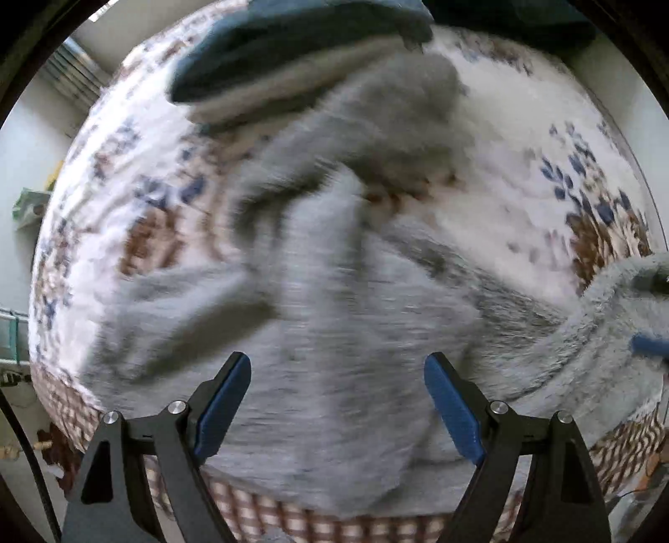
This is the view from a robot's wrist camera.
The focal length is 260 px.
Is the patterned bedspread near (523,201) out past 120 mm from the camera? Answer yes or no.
yes
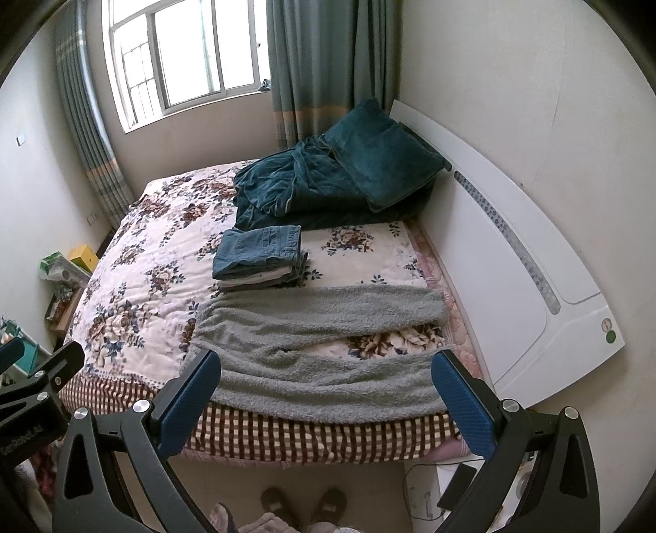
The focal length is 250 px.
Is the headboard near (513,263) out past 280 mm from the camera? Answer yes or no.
yes
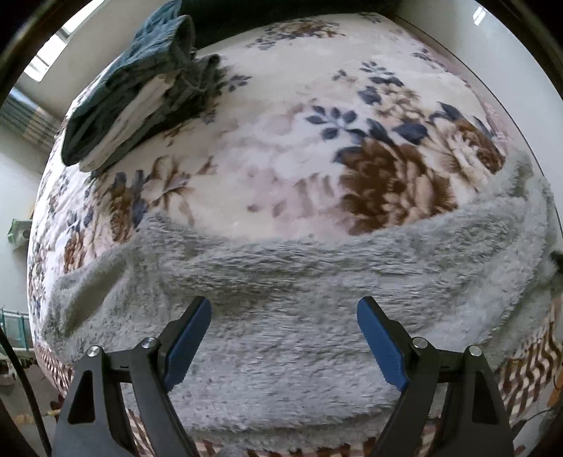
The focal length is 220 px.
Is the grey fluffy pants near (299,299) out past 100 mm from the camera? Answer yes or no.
yes
